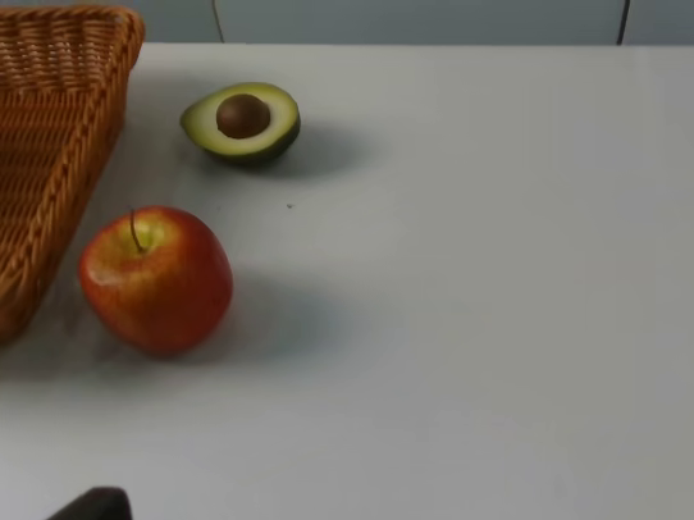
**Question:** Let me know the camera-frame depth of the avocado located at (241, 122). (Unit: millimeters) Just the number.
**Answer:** 534

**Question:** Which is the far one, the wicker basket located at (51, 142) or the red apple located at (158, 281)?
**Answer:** wicker basket

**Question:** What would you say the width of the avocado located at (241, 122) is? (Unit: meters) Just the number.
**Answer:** 0.082

